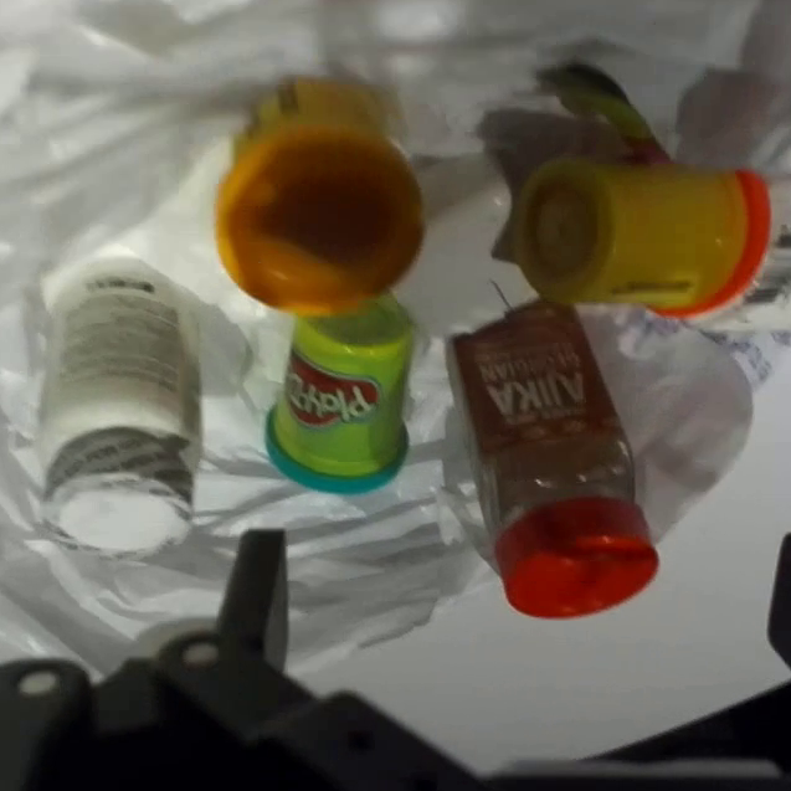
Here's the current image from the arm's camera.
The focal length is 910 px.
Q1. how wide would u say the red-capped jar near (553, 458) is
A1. about 45mm

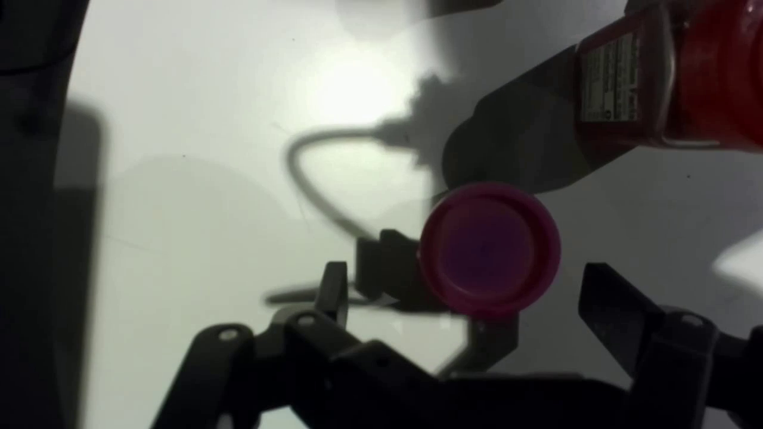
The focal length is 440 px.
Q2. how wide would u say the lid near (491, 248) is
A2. about 50mm

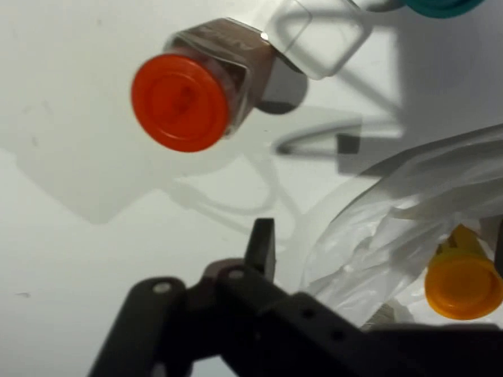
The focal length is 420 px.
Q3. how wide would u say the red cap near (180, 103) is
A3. about 44mm

